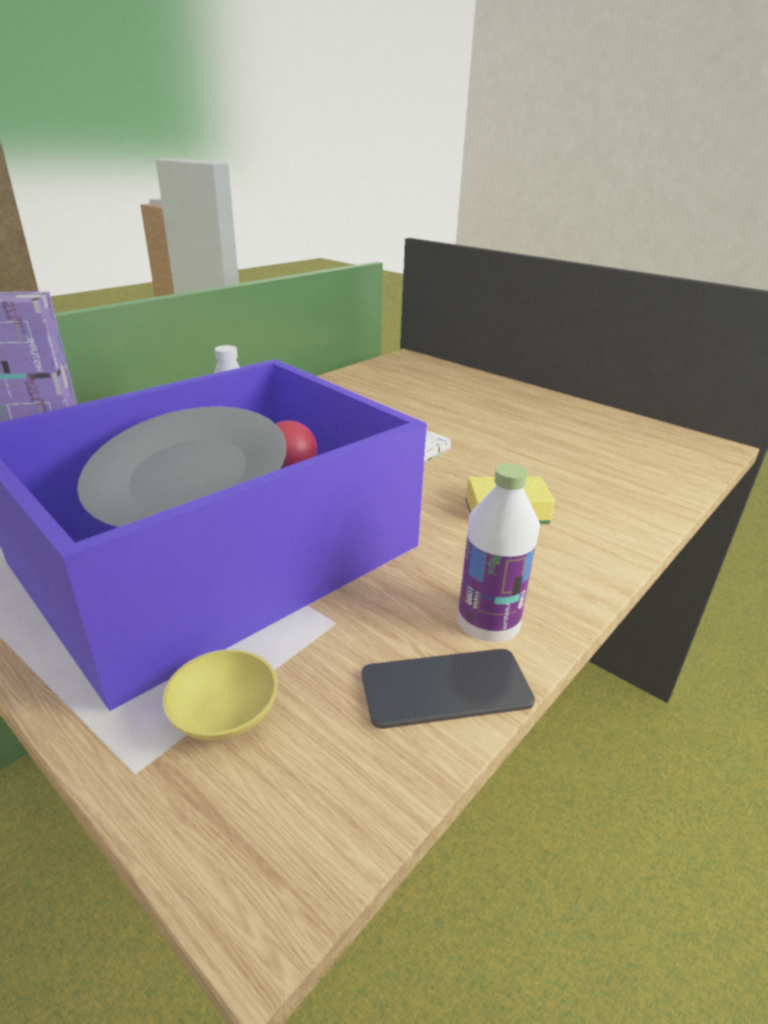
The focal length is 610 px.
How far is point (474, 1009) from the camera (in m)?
0.90
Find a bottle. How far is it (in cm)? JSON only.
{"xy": [498, 558], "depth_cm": 58.7}
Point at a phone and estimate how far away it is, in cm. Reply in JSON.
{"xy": [445, 688], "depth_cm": 57.5}
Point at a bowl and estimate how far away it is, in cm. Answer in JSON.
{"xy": [220, 694], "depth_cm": 56.5}
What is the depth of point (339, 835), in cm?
46.0
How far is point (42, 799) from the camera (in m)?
1.16
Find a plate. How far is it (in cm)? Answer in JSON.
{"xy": [178, 461], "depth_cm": 69.6}
